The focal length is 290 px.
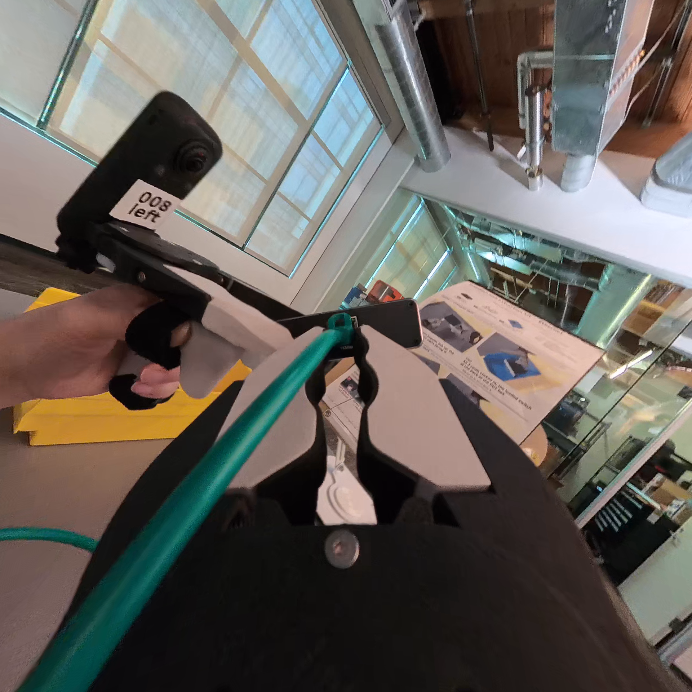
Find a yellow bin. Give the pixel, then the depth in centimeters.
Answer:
[112,415], 35.4 centimeters

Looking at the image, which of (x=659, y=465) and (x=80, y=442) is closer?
(x=80, y=442)

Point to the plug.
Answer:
(338, 324)

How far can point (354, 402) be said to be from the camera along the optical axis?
1.692 feet

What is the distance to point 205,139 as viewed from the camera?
178mm

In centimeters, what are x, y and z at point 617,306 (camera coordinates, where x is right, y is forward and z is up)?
(347.5, 372.0, 50.6)

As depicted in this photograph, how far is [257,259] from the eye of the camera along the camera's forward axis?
3261 millimetres

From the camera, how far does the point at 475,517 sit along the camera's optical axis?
0.058 m

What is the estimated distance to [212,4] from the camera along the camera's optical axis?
2.014 meters

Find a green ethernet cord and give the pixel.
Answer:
[239, 419]

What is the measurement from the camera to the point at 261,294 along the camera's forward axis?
21.8 centimetres

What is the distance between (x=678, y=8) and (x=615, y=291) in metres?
2.508

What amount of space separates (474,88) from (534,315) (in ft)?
12.054

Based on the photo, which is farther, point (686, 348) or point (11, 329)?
point (686, 348)

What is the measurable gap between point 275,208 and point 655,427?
21.296 feet

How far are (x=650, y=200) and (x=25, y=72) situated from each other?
412.1 centimetres

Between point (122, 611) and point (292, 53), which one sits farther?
point (292, 53)

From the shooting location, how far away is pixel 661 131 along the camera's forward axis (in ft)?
7.296

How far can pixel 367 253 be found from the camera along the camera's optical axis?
3.793 metres

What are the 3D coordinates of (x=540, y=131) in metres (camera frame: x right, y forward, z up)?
(1.409, 2.099, 1.555)
